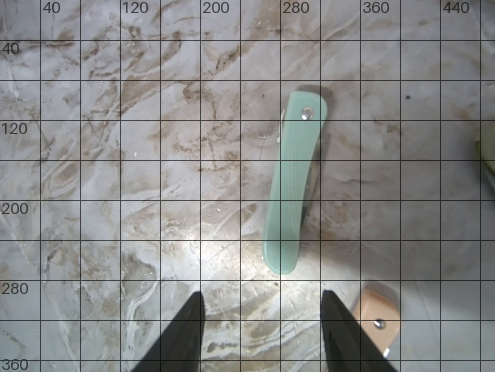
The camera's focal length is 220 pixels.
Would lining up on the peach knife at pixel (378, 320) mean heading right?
yes
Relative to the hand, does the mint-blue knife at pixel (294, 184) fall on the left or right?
To grasp the mint-blue knife at pixel (294, 184), the jaws have to slide right.
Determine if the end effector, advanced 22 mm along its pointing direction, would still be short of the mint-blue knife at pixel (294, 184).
yes
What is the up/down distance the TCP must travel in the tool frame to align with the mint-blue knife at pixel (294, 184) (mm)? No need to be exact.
For the arm to point straight at the mint-blue knife at pixel (294, 184), its up/down shift in the gripper's own frame is 25 mm up.
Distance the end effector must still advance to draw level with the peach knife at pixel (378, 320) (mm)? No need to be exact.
The forward distance from the fingertips along the tool axis to the peach knife at pixel (378, 320) is 12 mm.
